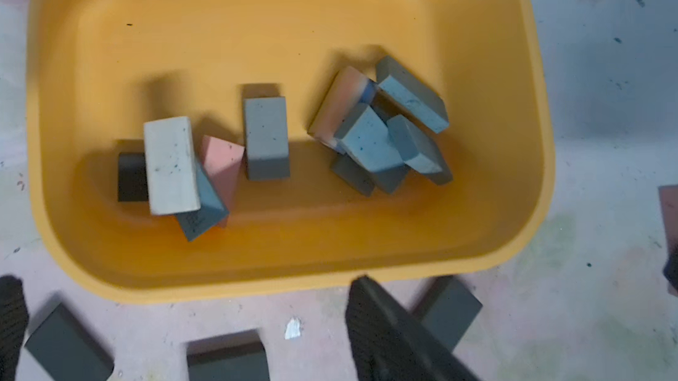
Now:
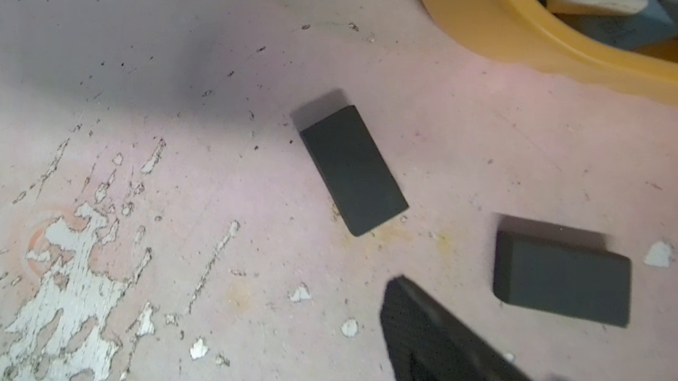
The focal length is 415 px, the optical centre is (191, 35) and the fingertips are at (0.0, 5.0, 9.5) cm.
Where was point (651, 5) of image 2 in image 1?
[210, 197]
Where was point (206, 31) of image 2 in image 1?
out of view
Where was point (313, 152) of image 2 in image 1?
[37, 356]
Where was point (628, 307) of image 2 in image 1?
out of view
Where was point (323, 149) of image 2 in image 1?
[43, 351]
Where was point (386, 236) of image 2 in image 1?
out of view
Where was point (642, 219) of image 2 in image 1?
[278, 307]
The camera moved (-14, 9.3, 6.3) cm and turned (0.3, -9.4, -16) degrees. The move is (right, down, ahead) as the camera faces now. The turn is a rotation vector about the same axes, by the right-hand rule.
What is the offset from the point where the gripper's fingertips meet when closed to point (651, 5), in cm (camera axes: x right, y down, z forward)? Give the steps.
In image 1: (210, 197)
Lens distortion: small
With the camera's turn undone = (210, 197) rotated by (-0.3, 9.4, 16) degrees = (232, 210)
Disparity in x = 232 - 651 = -419 px
Pixels from centre = 232 - 191 = 41 px
Depth = (focal length * move right - pixels from centre * move ahead) / disparity = (415 * (-14) - 41 * 6.3) / (-419) = (-5810 - 258.3) / (-419) = -6068.3 / (-419) = 14.5 cm
Right of the camera = (x - centre x) * depth / focal length = (651 - 191) * 14.5 / 415 = 16.1 cm
Down from the camera = (y - centre y) * depth / focal length = (5 - 35) * 14.5 / 415 = -1.0 cm
Offset = (right, down, depth) - fingertips = (16.1, -1.0, 14.5) - (0.0, 5.0, 9.5) = (16.1, -6.0, 5.0) cm
Would closing now pinch that exact spot? no
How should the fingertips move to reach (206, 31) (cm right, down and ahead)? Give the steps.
In image 1: out of view, so can't triangulate
Depth ≈ 19.1 cm
Right of the camera = (x - centre x) * depth / focal length = (206 - 191) * 19.1 / 415 = 0.7 cm
Down from the camera = (y - centre y) * depth / focal length = (31 - 35) * 19.1 / 415 = -0.2 cm
Offset = (right, down, depth) - fingertips = (0.7, -0.2, 19.1) - (0.0, 5.0, 9.5) = (0.7, -5.2, 9.6) cm
Would closing now pinch that exact spot? no
